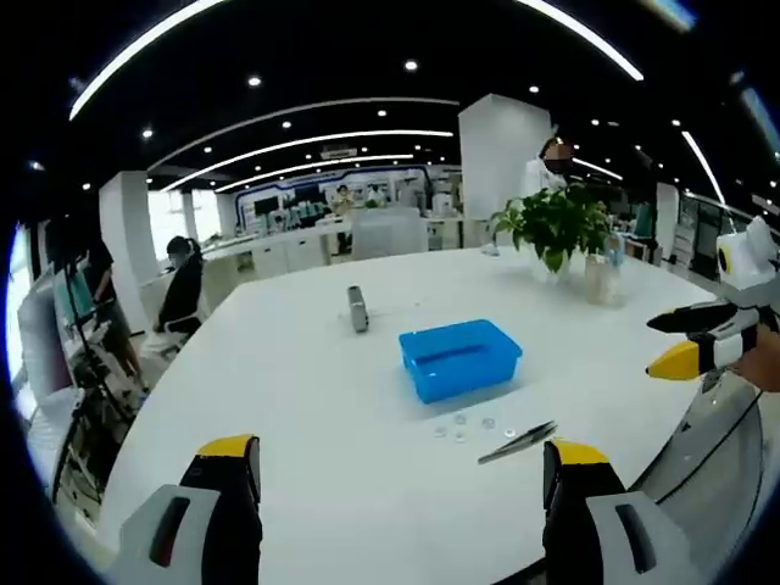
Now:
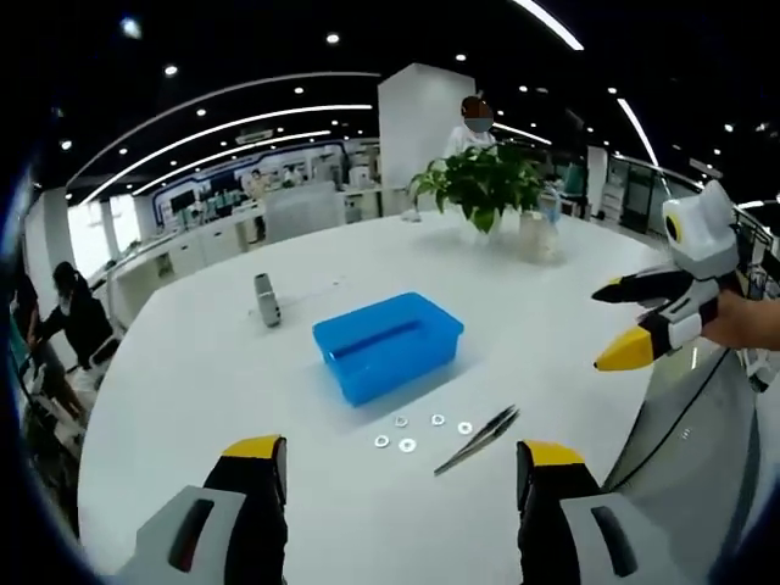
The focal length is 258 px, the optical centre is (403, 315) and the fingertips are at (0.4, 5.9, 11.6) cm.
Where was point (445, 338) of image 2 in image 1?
[505, 359]
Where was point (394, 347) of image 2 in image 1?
[463, 363]
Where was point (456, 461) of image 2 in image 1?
[496, 456]
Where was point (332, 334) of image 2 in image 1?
[414, 345]
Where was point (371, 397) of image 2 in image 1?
[439, 398]
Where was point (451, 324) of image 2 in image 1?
[512, 348]
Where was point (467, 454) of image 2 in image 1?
[506, 453]
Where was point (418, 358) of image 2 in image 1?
[482, 371]
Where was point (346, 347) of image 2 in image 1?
[425, 357]
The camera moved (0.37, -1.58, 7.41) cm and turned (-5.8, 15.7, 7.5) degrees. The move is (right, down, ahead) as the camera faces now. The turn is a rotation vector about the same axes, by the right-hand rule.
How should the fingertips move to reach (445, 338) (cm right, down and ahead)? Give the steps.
Match in image 1: (505, 359)
Lens distortion: too large to triangulate
Depth ≈ 31.5 cm
Right of the camera = (x − centre x) × depth ÷ focal length = (445 − 403) × 31.5 ÷ 258 = 5.1 cm
Down from the camera = (y − centre y) × depth ÷ focal length = (338 − 315) × 31.5 ÷ 258 = 2.8 cm
From the fingertips = (right, down, depth) − fingertips = (5.1, 2.8, 31.5) − (0.4, 5.9, 11.6) = (4.7, -3.1, 19.9) cm
Between the fingers? no
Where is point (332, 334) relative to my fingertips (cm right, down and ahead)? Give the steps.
Match in image 1: (414, 345)
Lens distortion: too large to triangulate
Depth ≈ 35.1 cm
Right of the camera ≈ -10.0 cm
Down from the camera ≈ 2.7 cm
From the fingertips = (right, down, depth) − fingertips = (-10.0, 2.7, 35.1) − (0.4, 5.9, 11.6) = (-10.4, -3.2, 23.5) cm
Between the fingers? no
